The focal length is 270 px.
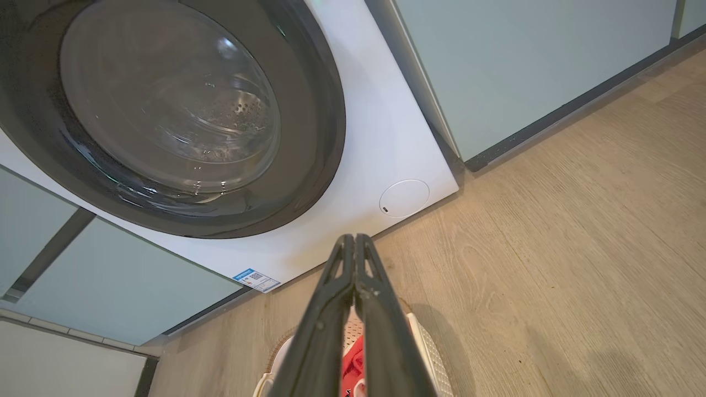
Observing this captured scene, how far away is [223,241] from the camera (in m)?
0.606

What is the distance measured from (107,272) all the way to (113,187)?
32.1 centimetres

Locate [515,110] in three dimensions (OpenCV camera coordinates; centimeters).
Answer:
(31.0, -16.3, 50.9)

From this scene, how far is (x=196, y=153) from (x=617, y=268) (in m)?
0.708

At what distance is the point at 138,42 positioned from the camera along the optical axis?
13.94 inches

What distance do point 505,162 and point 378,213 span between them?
12.31 inches

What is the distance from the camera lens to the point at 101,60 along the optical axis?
35.9 cm

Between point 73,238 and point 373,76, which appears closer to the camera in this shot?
point 373,76

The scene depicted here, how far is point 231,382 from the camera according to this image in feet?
2.302

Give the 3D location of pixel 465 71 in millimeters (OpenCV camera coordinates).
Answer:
(188, -206, 445)

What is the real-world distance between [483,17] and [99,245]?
2.784ft

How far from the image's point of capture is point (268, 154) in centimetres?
47.1

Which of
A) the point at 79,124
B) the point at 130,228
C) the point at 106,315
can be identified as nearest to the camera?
the point at 79,124

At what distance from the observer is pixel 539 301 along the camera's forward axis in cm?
43.0

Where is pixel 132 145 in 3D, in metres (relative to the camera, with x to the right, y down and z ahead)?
(-0.364, -0.085, 0.445)

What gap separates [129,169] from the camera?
1.508 feet

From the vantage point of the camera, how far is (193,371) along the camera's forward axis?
0.819 metres

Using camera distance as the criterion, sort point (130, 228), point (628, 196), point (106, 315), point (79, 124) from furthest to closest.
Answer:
point (106, 315)
point (130, 228)
point (628, 196)
point (79, 124)

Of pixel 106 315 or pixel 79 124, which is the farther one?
pixel 106 315

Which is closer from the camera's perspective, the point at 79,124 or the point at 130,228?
the point at 79,124

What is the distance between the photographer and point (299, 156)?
45.5cm

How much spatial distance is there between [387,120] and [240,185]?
293mm

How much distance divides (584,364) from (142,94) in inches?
29.37
